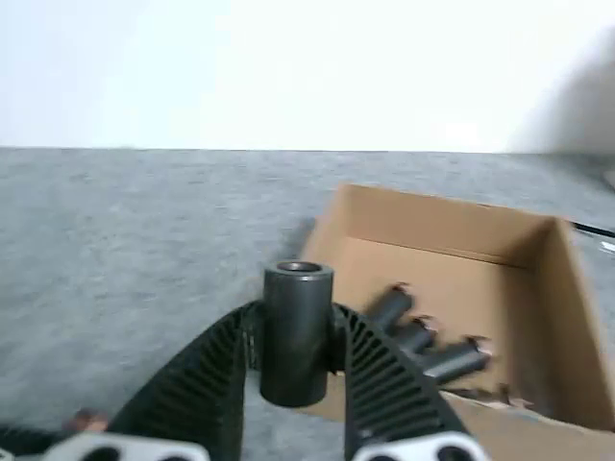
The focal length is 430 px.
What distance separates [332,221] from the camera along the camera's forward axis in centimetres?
28.7

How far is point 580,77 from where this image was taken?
16.95 inches

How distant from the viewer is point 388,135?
18.14 inches

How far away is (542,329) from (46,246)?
1.148 feet

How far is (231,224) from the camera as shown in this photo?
0.351 m

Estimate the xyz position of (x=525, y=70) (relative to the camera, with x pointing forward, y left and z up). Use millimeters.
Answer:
(426, -202, 157)

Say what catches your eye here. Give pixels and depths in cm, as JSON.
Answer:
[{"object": "upright dark sleeve", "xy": [297, 335], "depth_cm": 11.5}]

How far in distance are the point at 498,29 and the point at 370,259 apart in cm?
26.0

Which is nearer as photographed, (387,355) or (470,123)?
(387,355)

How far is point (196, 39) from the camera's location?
0.403 metres

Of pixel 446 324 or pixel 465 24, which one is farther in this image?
pixel 465 24

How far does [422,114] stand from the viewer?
44.8 centimetres

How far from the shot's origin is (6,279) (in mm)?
295

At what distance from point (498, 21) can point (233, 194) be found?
291mm

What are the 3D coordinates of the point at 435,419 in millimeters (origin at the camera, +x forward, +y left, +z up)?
(83, -22, -36)

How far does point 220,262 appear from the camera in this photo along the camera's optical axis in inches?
12.29

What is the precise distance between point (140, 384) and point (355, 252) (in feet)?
0.549

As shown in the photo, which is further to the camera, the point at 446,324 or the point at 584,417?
the point at 446,324
